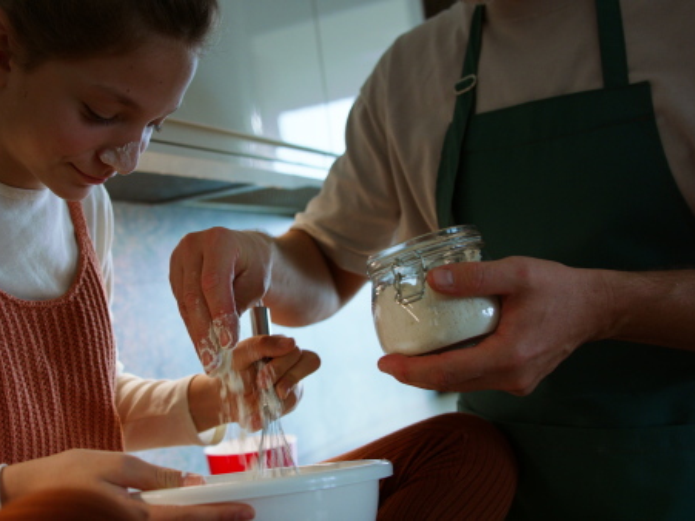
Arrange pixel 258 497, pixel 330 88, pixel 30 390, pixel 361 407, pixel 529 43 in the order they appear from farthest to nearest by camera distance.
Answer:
pixel 361 407 > pixel 330 88 > pixel 529 43 > pixel 30 390 > pixel 258 497

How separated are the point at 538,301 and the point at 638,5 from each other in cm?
47

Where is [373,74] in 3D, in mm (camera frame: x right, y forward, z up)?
(38, 1156, 272)

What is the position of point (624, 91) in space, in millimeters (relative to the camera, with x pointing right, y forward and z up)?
(313, 909, 191)

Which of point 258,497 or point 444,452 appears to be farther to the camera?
point 444,452

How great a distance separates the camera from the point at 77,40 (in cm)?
75

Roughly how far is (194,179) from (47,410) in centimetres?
64

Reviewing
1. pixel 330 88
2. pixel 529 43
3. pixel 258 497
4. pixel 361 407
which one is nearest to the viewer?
pixel 258 497

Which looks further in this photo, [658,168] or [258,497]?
[658,168]

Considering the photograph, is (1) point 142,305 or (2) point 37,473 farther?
(1) point 142,305

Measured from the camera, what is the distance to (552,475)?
2.97ft

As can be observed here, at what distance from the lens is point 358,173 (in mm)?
1141

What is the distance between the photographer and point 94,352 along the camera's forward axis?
88 cm

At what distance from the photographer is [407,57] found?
1124 millimetres

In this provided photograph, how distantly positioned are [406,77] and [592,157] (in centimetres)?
31

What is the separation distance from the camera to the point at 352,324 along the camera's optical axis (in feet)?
7.65

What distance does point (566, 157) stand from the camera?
0.94m

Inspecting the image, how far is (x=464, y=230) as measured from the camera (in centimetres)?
70

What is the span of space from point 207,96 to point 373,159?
1.00 feet

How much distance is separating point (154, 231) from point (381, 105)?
2.35 ft

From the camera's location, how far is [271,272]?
3.19 ft

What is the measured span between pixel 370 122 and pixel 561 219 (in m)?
0.34

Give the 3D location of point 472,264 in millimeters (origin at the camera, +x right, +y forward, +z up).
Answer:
(98, 628, -3)
